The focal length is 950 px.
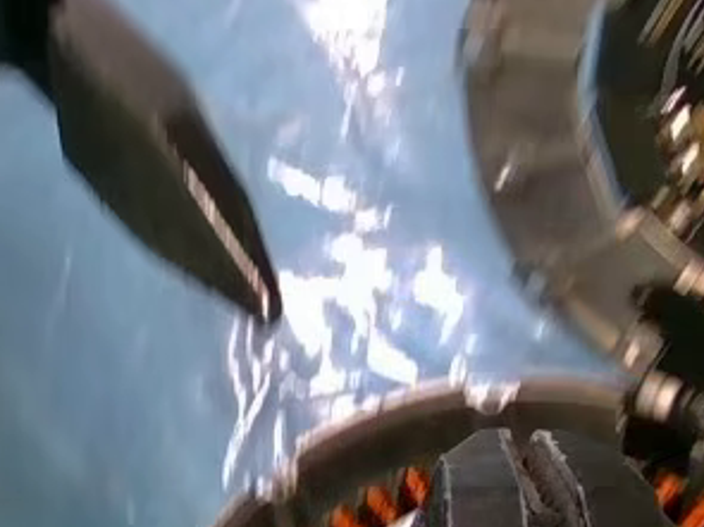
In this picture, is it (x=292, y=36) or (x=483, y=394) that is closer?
(x=483, y=394)

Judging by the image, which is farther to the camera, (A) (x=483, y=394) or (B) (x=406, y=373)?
(B) (x=406, y=373)

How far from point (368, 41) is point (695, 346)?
19.6cm

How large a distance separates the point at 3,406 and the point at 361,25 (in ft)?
0.569

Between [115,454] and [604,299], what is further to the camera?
[115,454]

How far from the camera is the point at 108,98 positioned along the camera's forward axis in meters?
0.137

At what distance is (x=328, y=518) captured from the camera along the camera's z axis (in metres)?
0.135

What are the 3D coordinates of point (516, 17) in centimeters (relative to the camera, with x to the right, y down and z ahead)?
(2.1, -3.1, 12.3)

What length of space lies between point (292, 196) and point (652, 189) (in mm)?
129

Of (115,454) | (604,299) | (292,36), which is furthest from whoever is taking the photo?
(292,36)

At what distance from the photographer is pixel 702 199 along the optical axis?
0.409 feet

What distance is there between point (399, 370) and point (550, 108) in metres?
0.080

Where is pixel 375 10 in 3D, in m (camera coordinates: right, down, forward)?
(0.008, -0.081, 0.316)

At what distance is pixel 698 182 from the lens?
0.408 ft

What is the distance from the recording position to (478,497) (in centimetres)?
7.8

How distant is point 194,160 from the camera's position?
13.3 centimetres

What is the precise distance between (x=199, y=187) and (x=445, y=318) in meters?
0.084

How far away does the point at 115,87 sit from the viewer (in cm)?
13.7

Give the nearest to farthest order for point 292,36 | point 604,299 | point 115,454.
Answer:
1. point 604,299
2. point 115,454
3. point 292,36

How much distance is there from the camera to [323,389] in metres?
0.189

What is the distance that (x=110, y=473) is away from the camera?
176mm

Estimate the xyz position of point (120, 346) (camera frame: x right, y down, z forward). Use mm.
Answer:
(-49, 18, 203)

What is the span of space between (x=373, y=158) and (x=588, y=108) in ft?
0.420
